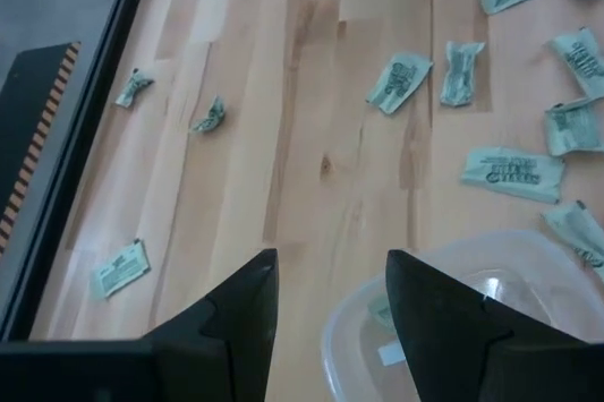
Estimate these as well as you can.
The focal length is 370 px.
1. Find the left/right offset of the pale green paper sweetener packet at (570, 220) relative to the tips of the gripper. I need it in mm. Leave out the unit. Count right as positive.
163
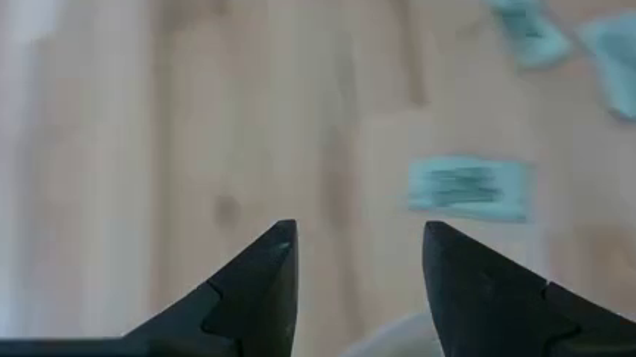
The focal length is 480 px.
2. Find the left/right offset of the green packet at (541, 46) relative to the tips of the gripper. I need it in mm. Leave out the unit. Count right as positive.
114
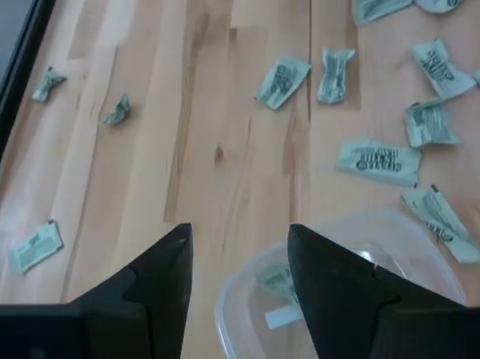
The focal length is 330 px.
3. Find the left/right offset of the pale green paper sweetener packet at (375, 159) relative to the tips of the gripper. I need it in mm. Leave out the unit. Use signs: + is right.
123
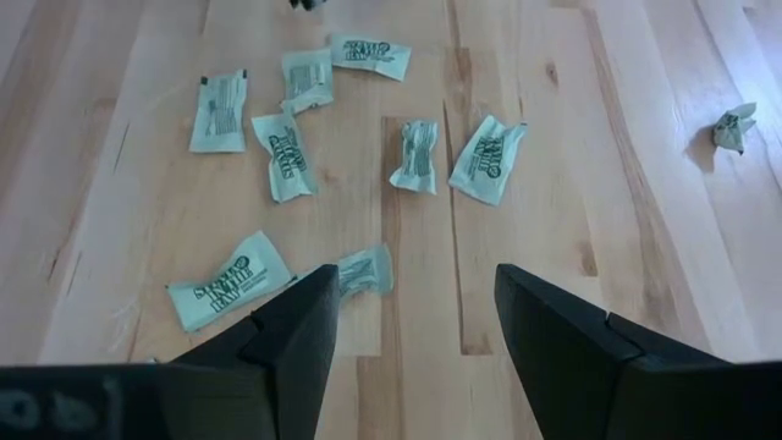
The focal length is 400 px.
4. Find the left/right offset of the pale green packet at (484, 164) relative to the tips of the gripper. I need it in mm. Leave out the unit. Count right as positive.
50
